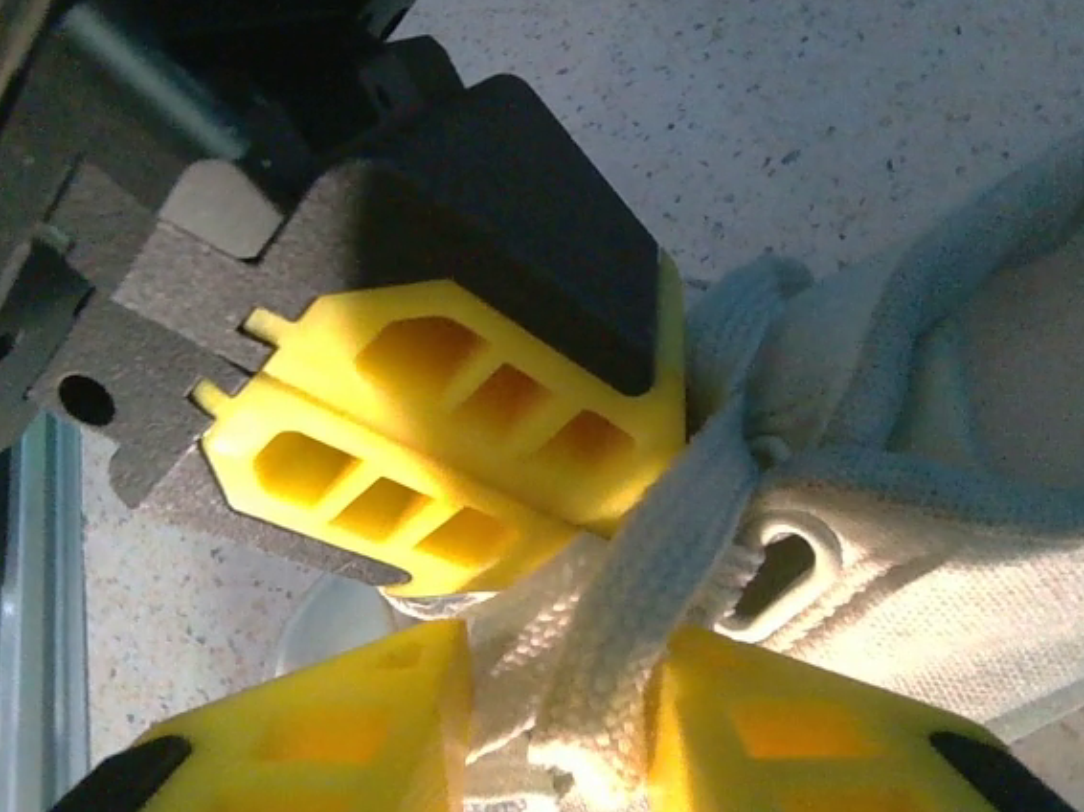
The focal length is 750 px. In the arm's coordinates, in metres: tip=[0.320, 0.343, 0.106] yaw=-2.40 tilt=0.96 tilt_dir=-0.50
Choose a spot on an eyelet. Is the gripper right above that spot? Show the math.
Eyelet: at (782, 573)
Going straight down, the gripper lands at: (554, 657)
Error right in the picture ≈ 0.026 m
Error up in the picture ≈ 0.010 m
Picture right, in the arm's axes = (cos(yaw), sin(yaw)) = (cos(-2.40), sin(-2.40)) = (-0.737, -0.675)
Picture up, in the arm's axes = (-sin(yaw), cos(yaw)) = (0.675, -0.737)
Move = error right × picture right + error up × picture up = 0.026 × (-0.737, -0.675) + 0.010 × (0.675, -0.737) = (-0.012, -0.025) m
Goal = tip + move = (0.320, 0.343) + (-0.012, -0.025) = (0.308, 0.318) m
Distance to move = √((-0.012)² + (-0.025)²) = 0.028 m
Lined up (within 0.02 m)? 0.028 ≥ 0.02, so no
